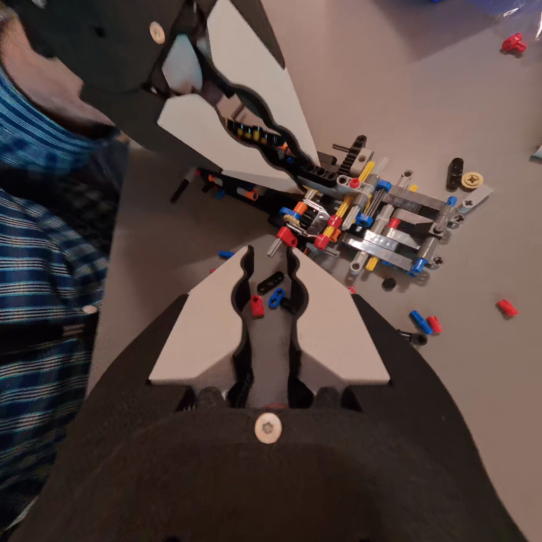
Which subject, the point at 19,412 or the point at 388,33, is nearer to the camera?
the point at 19,412

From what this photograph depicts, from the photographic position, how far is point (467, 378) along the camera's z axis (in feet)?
0.446

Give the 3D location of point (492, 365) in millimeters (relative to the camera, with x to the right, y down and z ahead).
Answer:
(131, 56, 135)

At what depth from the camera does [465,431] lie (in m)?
0.053

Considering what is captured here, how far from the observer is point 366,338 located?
0.075 meters

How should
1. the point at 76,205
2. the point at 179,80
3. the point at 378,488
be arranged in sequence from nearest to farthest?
the point at 378,488
the point at 179,80
the point at 76,205

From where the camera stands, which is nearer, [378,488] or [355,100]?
[378,488]

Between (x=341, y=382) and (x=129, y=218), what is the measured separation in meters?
0.243

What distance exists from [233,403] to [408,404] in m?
0.134

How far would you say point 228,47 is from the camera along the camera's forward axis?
11.5 cm

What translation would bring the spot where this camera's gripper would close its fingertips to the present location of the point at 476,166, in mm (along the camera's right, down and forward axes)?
(147, -60, 11)

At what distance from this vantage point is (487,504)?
0.140 ft

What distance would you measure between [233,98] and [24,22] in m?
0.172

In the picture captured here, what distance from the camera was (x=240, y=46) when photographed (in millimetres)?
116

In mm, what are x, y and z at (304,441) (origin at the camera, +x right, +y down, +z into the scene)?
(7, 36, 47)

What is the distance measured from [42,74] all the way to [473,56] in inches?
12.11

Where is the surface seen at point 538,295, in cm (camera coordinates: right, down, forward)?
(16.2, 1.5, 13.8)

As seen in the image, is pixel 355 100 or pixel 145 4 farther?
pixel 355 100

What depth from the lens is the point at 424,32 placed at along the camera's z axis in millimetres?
199

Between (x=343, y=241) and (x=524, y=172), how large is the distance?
0.430 feet

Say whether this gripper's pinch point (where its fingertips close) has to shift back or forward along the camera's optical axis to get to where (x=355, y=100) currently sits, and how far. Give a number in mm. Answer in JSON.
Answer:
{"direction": "forward", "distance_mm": 47}

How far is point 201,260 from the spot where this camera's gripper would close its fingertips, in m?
0.075

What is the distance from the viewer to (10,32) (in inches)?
4.97

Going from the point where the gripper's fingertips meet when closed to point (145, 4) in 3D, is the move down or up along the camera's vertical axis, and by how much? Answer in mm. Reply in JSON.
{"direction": "up", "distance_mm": 99}

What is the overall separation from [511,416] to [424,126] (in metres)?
0.202

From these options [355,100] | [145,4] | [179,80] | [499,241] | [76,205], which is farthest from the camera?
[76,205]

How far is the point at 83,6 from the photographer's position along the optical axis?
0.093m
